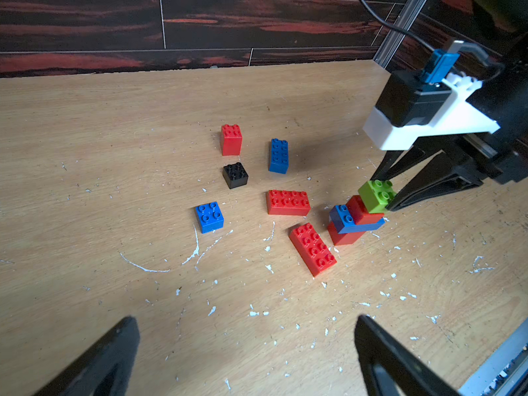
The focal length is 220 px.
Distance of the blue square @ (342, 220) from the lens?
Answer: approx. 28.9cm
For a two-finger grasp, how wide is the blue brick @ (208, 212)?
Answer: approx. 3.3cm
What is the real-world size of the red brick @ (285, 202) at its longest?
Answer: approx. 6.7cm
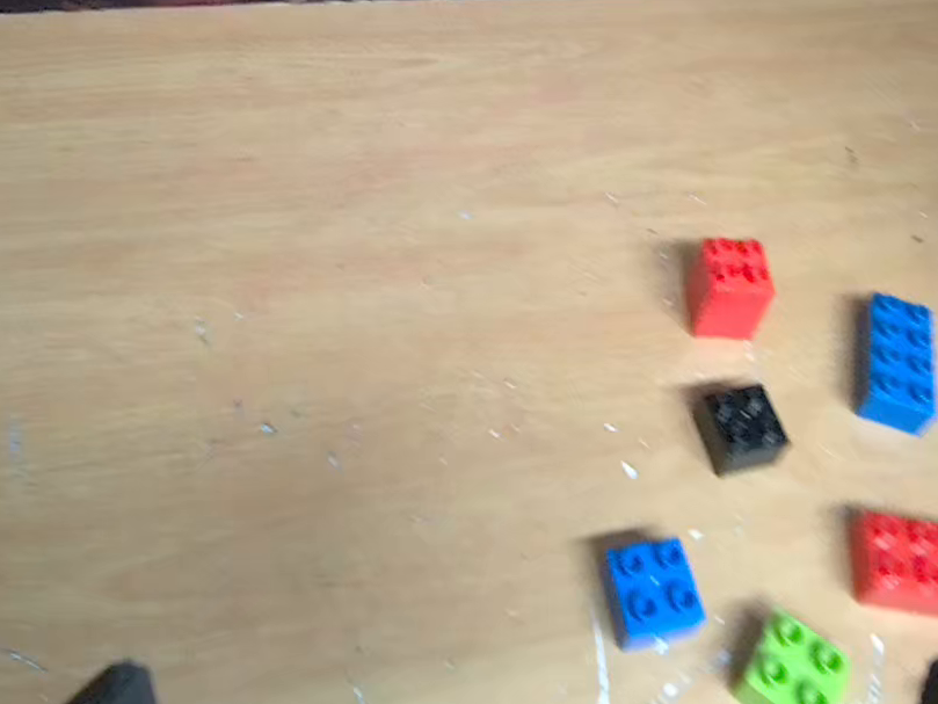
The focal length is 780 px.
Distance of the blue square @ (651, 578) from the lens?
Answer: approx. 31.0cm
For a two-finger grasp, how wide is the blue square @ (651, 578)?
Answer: approx. 3.3cm
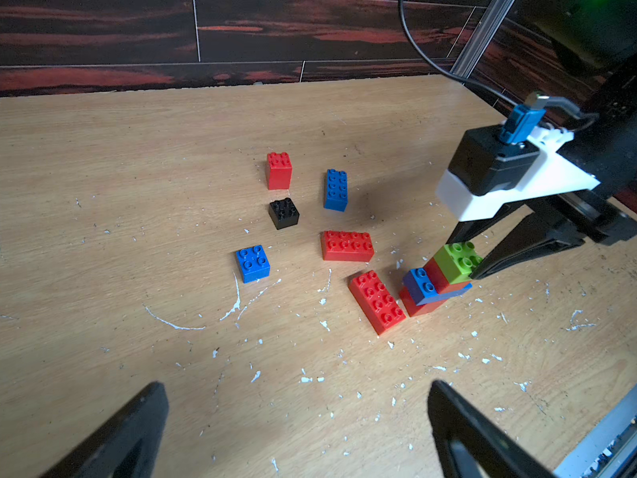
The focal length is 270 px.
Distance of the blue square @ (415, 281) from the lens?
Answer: approx. 28.5cm
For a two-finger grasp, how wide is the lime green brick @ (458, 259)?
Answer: approx. 3.6cm
